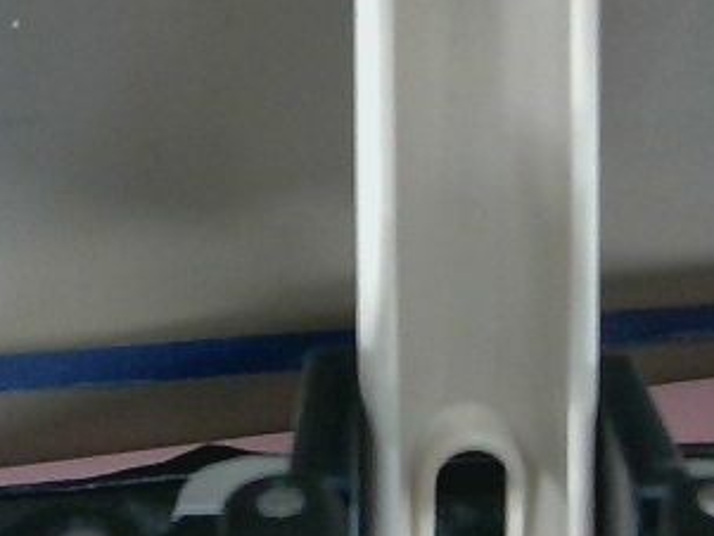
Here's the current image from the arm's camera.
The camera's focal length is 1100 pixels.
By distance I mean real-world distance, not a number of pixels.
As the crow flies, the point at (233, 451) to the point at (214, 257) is 4.0 cm.
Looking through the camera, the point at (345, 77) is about 21.8 cm away.
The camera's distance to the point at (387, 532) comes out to 14.7 cm.
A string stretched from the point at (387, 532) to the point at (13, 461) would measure 12.6 cm.
